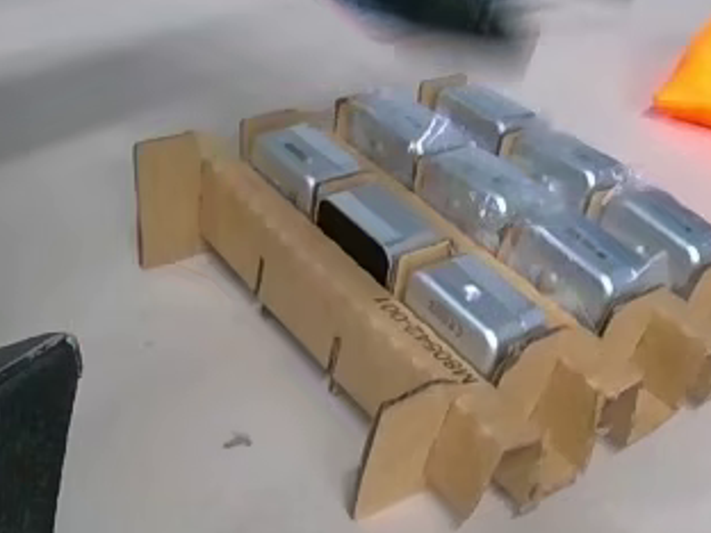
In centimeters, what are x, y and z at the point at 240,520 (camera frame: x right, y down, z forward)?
(-3.3, 7.2, 25.4)

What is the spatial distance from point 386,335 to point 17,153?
206mm

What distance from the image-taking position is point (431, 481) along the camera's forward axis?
0.265 meters

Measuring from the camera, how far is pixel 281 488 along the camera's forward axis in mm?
266

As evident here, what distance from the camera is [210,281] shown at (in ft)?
1.117

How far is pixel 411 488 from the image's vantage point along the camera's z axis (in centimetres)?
26.6

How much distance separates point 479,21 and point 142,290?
17.1 centimetres

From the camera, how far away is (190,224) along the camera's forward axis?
34.2 centimetres

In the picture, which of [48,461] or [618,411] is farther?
[618,411]

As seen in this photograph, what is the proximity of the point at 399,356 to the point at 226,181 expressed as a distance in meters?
0.102

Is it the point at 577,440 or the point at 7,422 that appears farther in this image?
the point at 577,440

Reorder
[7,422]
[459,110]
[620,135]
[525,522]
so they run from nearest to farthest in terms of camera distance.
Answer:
[7,422] → [525,522] → [459,110] → [620,135]

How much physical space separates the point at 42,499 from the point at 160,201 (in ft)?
0.813

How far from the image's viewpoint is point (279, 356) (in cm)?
31.3

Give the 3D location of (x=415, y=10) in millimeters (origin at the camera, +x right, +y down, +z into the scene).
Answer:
(14, -60, 215)

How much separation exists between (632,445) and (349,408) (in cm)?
9.5

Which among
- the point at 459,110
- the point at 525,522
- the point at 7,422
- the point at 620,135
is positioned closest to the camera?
the point at 7,422

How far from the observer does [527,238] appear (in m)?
0.308

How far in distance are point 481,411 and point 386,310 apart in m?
0.048

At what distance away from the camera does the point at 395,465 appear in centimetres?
25.3

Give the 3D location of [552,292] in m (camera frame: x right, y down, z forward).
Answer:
(0.064, 0.009, 0.300)

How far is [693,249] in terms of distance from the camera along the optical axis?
0.316 metres

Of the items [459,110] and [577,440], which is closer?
[577,440]
